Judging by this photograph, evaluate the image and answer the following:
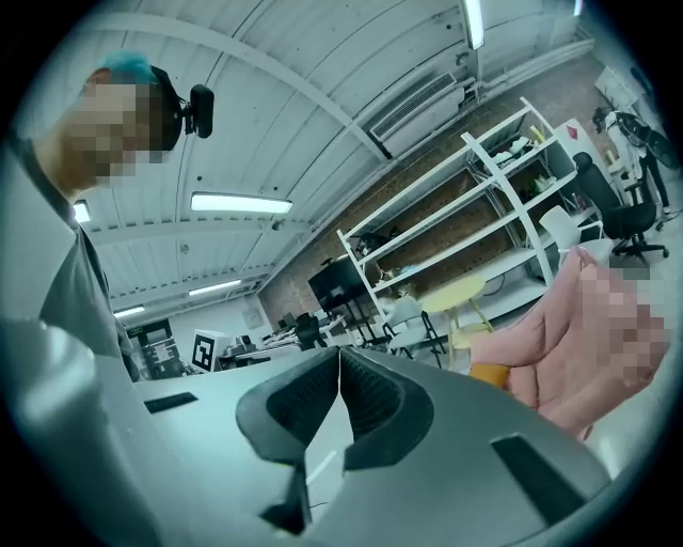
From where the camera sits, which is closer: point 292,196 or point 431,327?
point 431,327

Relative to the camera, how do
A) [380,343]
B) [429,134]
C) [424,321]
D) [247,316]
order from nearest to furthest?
1. [424,321]
2. [429,134]
3. [380,343]
4. [247,316]

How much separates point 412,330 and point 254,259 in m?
3.689

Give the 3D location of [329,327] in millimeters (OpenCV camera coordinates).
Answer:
(-240, 1020, 2781)

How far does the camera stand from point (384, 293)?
259.3cm

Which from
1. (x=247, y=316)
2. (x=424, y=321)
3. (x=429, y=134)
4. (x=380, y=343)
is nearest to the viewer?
(x=424, y=321)

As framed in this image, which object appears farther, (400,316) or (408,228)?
(408,228)

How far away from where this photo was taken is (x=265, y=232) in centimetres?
249.1

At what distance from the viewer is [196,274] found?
2729 mm

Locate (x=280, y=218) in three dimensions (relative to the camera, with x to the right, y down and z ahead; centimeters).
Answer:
(-114.1, -94.9, 275.5)

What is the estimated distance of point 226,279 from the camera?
3.417 meters

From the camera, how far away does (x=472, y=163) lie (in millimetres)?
1560

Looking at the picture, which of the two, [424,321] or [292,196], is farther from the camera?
[292,196]

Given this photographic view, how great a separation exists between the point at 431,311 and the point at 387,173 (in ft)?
7.247

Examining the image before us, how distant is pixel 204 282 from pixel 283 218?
2387 millimetres

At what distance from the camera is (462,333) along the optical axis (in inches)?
49.06

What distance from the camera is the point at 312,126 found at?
138.5 cm

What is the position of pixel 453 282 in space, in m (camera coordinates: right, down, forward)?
(1.538, 0.169, 1.987)

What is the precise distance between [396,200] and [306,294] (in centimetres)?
293.1

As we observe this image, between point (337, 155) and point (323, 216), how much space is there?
4.056ft

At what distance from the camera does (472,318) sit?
1.565 m

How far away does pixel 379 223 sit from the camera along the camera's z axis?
94.03 inches

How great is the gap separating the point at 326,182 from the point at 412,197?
1.388 m
